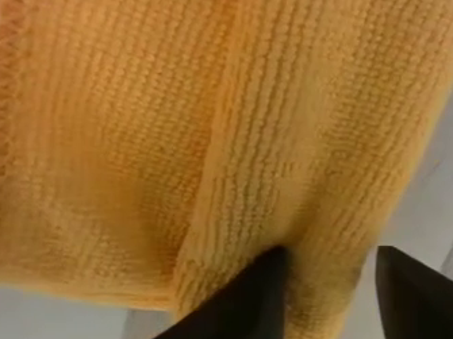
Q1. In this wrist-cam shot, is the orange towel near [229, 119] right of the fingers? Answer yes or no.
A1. No

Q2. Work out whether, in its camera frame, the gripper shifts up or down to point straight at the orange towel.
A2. The answer is up.

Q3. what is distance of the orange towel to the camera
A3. About 8.7 centimeters.

